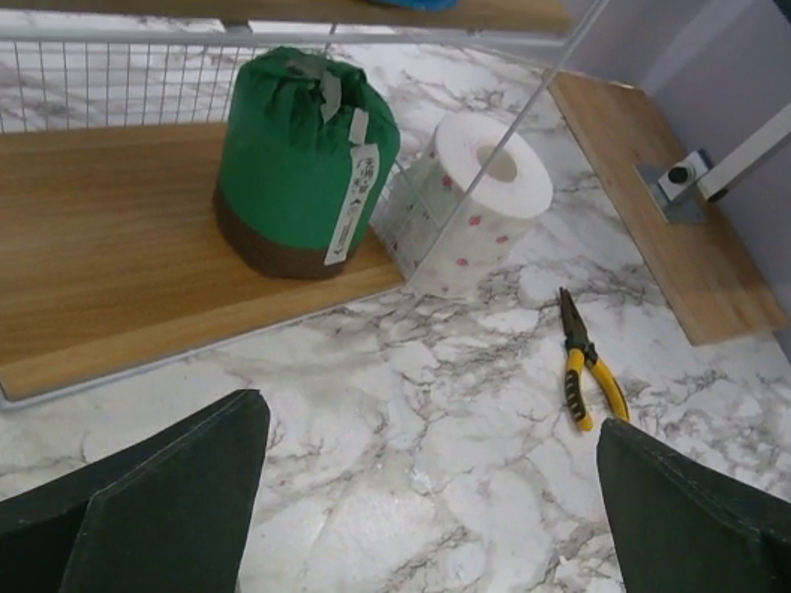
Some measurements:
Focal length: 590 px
- If a crop box centered on the green roll at (312, 147) were slid until it was centered on the white roll at (441, 262), would it slide left or right?
= right
- If a cloth were dragged sideways across the view toward the left, which would be the final one it met, the white roll at (441, 262) or the green roll at (312, 147)?
= the green roll
- Taking image rows numbered from the bottom, is the row of the white roll at (441, 262) minus the row of the green roll at (312, 147) positive or negative?
= negative
- After rotating the image 180 degrees, would the white roll at (441, 262) be shown higher than the green roll at (312, 147)?
= yes
